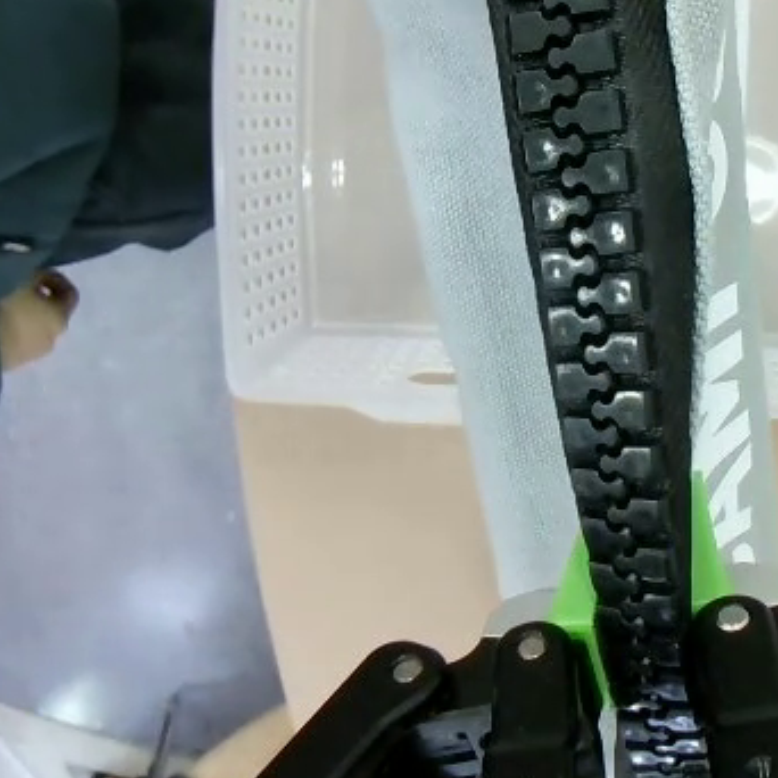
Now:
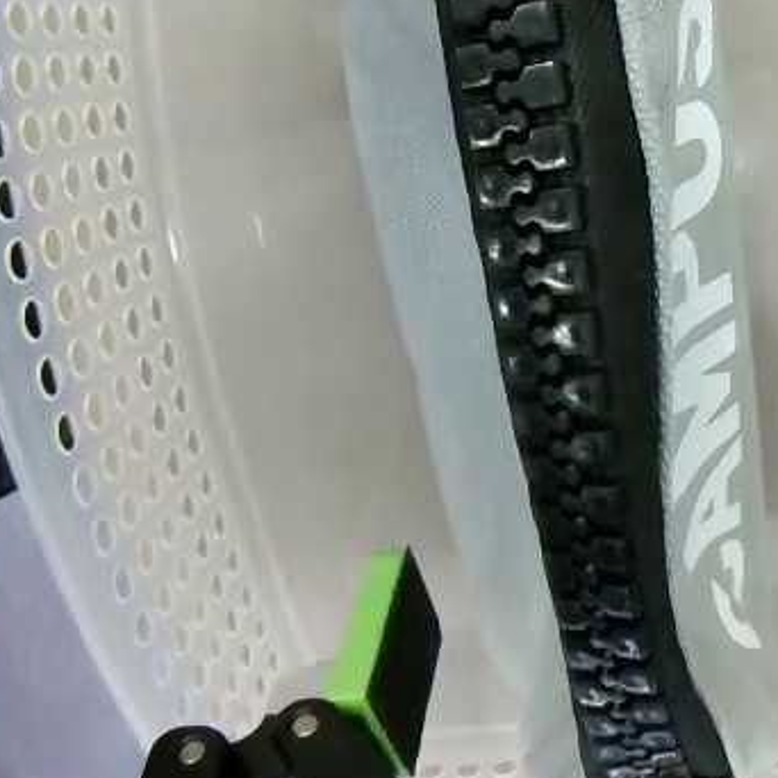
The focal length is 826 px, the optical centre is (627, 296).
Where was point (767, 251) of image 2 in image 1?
hidden
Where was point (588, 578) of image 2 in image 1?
moved
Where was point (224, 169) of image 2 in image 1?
out of view
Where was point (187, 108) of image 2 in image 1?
out of view
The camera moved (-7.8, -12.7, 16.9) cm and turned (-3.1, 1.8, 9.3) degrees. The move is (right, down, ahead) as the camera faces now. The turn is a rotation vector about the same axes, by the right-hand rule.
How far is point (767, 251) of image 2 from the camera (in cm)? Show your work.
Match in image 1: hidden, so can't triangulate
Depth by eye ~ 20.1 cm
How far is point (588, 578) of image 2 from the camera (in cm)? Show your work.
Match in image 1: it moved, so can't triangulate
Depth by eye ~ 11.3 cm
